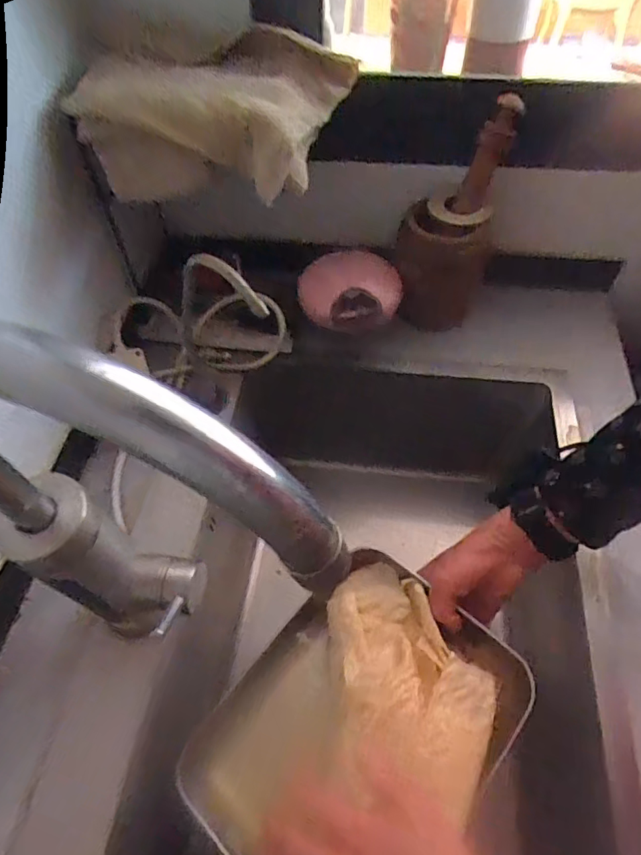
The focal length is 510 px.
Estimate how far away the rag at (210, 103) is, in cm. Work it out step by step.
Edge pixels: (62, 105), (337, 107)
True size ≈ 26.7 cm
Apparent size = √((337 - 62)² + (107 - 105)²) = 275 px
Depth = focal length · true size / apparent size = 510 · 26.7 / 275 = 49.5 cm
